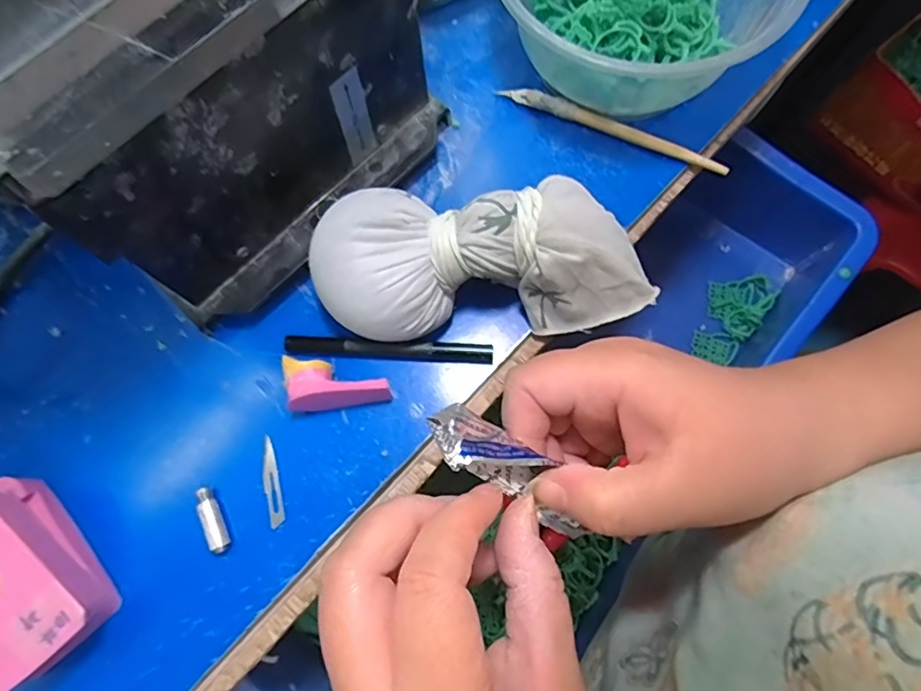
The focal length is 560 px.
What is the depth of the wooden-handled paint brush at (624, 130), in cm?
27.9
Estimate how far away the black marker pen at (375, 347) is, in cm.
25.3
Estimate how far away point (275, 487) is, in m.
0.240
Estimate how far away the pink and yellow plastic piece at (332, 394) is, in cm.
24.3
